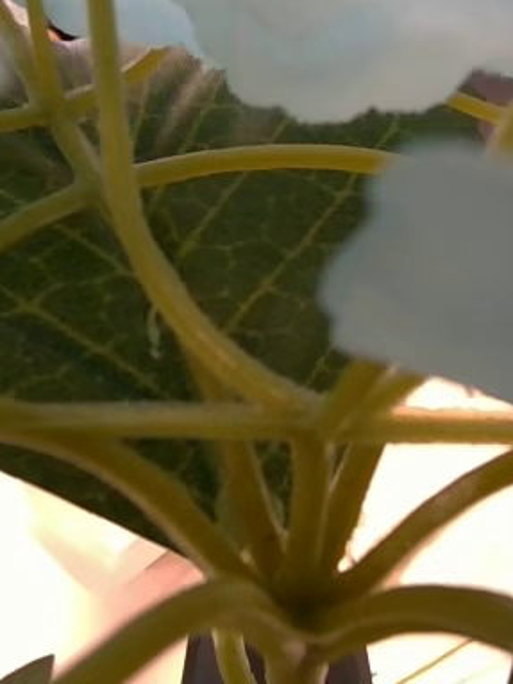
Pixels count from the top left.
**Question:** Distance from the point at 149,568 to the point at 9,620, in cm? Return JSON.
**Answer:** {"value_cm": 14.2}

**Question:** Not the pixel distance, the real one: how far is the point at 18,600 from the point at 429,575, in cm? Return JSON.
**Answer:** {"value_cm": 37.4}

**Question:** Which one is closer to the lens, the point at 149,568 or the point at 386,661, in this image? Return JSON.
**Answer:** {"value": "point at 386,661"}

**Question:** So is the point at 9,620 further from the camera than 110 cm, would you say? Return JSON.
**Answer:** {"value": false}

**Question:** how far away is the point at 18,600 from the camera in this shot
[cm] Return JSON.
**Answer:** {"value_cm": 65.1}

**Question:** Depth of the point at 429,575 from the viewer, in cm? Return JSON.
**Answer:** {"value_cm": 49.9}

